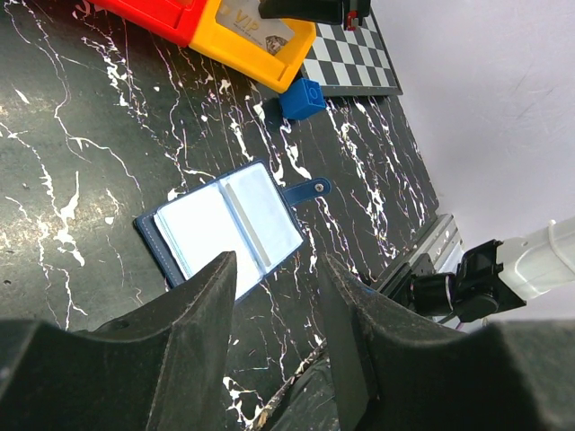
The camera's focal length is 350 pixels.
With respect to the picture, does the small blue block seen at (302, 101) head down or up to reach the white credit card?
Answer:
Up.
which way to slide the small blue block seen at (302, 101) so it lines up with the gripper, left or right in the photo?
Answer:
Left.
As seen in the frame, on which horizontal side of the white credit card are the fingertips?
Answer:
Right.
